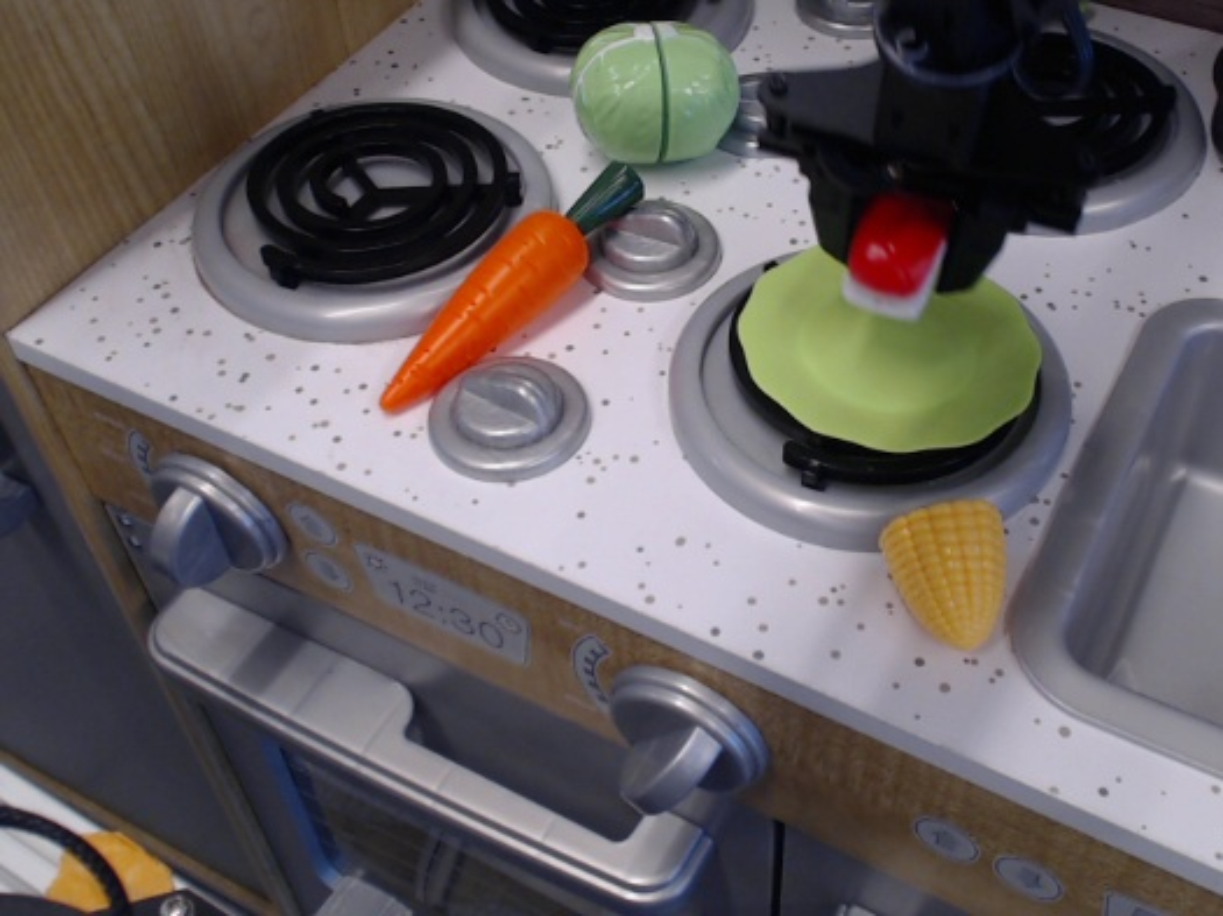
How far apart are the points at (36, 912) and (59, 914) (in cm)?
0.4
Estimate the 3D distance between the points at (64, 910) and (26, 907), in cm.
0.7
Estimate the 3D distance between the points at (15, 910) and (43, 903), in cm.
0.5
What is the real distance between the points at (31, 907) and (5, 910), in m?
0.005
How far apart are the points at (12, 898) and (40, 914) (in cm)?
0.7
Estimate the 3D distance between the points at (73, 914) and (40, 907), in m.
0.007
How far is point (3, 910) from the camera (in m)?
0.26
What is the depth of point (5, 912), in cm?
26.1
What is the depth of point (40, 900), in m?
0.26
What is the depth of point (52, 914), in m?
0.26
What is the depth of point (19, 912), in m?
0.26
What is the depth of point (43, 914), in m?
0.26
